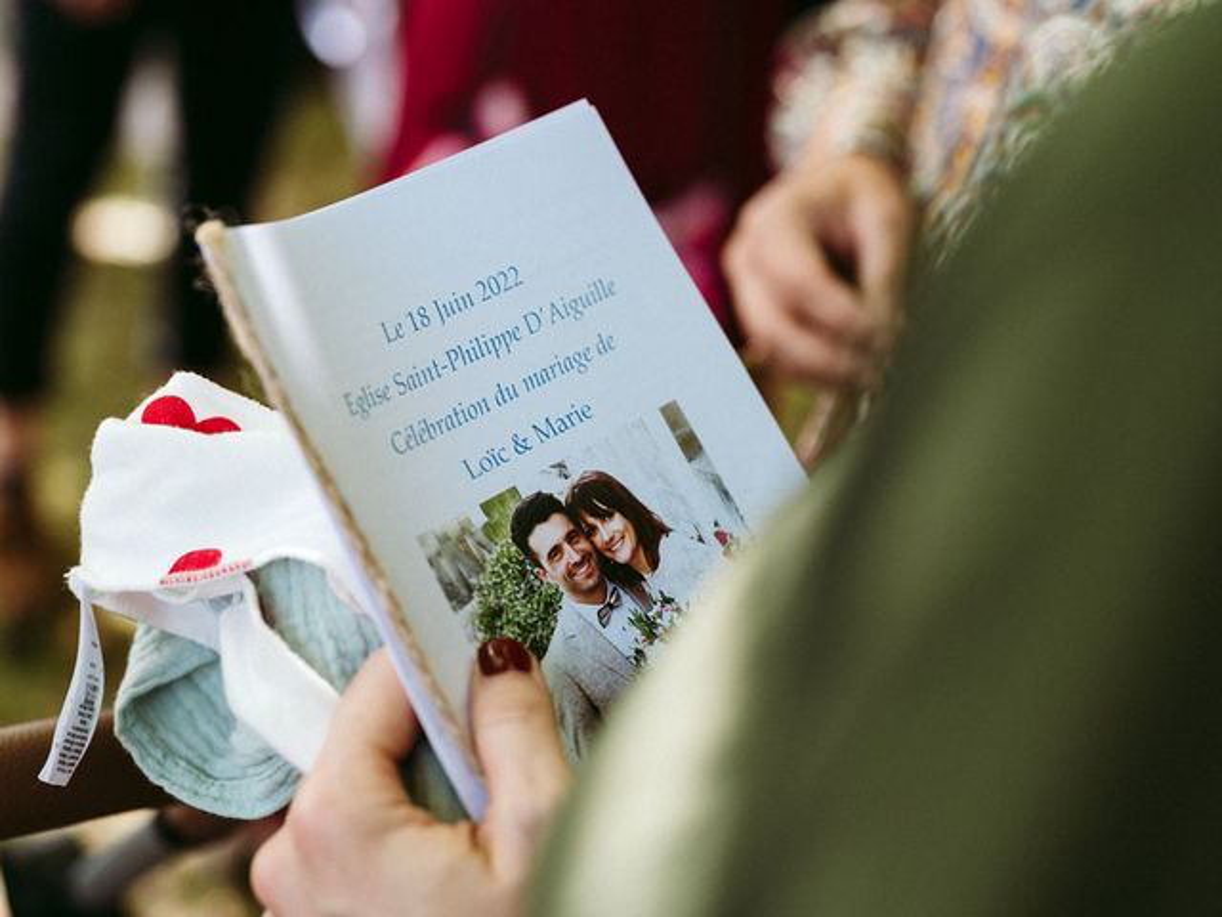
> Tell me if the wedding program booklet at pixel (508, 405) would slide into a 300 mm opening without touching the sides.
yes
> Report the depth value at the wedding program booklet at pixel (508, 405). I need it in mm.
~704 mm
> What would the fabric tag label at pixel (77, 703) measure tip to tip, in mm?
~68 mm
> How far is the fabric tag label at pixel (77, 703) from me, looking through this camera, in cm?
~74 cm
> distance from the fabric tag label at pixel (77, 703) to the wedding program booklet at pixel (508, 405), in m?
~0.19 m
